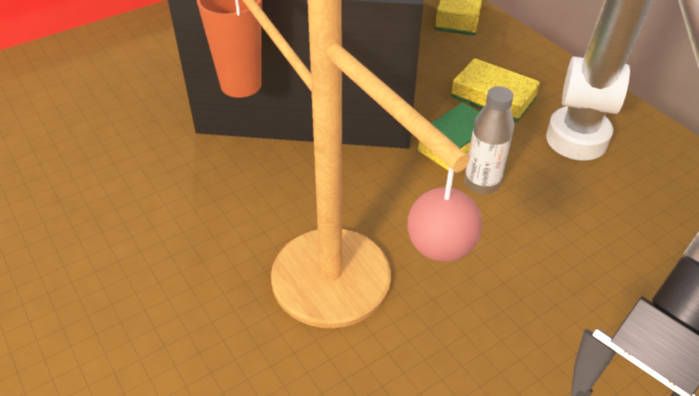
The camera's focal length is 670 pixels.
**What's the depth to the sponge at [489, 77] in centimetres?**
roughly 98.2 cm

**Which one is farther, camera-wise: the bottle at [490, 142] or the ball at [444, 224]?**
the bottle

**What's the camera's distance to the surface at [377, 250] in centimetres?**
roughly 77.6 cm

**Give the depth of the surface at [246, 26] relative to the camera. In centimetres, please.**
roughly 70.1 cm

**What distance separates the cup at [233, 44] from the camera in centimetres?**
roughly 71.3 cm

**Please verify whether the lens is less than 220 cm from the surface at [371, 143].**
yes

